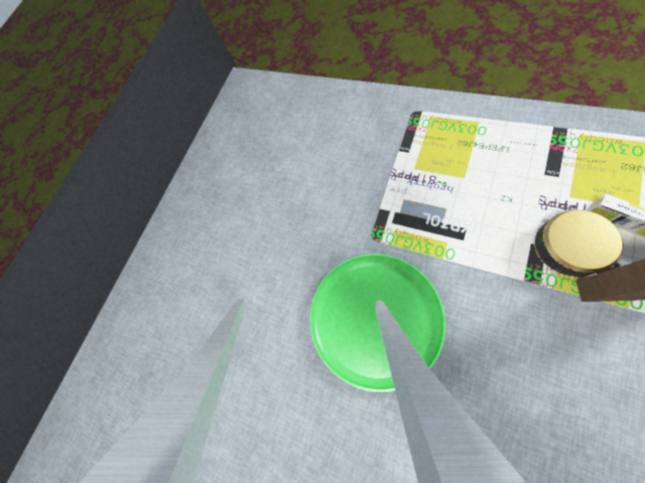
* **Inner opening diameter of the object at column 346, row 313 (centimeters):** 18.6 cm
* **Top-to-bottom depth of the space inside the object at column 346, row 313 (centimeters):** 1.2 cm
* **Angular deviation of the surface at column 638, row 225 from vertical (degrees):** 0°
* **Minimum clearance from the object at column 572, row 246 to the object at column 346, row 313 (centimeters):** 14.7 cm
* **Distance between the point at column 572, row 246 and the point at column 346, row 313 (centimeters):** 30.8 cm
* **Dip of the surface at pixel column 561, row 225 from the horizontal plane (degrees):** 0°
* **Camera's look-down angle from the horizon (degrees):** 67°
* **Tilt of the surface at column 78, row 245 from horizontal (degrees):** 90°
